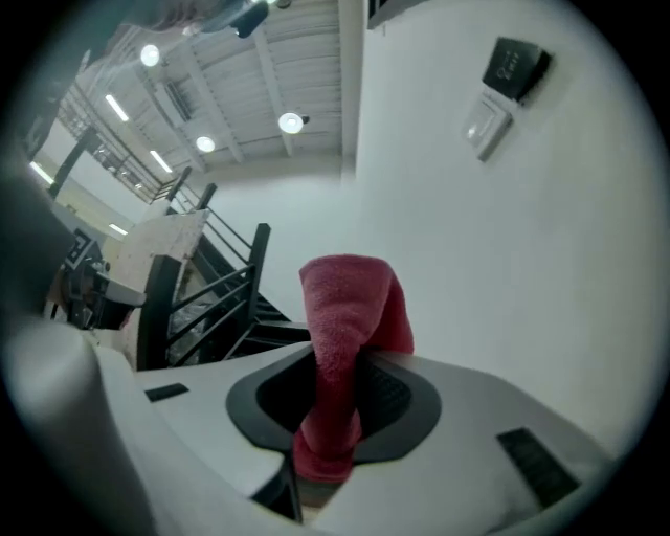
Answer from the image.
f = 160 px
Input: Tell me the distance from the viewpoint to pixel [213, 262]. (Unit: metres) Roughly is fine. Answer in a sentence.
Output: The z-distance from the camera to pixel [213, 262] is 2.12 m.
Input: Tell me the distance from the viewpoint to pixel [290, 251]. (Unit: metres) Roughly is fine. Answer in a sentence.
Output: The z-distance from the camera to pixel [290, 251] is 3.12 m.
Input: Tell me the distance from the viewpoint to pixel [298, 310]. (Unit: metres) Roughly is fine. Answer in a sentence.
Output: The z-distance from the camera to pixel [298, 310] is 2.70 m.
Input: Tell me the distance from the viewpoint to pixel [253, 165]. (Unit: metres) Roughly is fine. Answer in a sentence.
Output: The z-distance from the camera to pixel [253, 165] is 4.17 m.
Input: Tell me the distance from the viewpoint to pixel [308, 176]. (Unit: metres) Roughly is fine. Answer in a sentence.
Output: The z-distance from the camera to pixel [308, 176] is 3.90 m.
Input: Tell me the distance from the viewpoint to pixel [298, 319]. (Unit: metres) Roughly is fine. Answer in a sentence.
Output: The z-distance from the camera to pixel [298, 319] is 2.65 m.
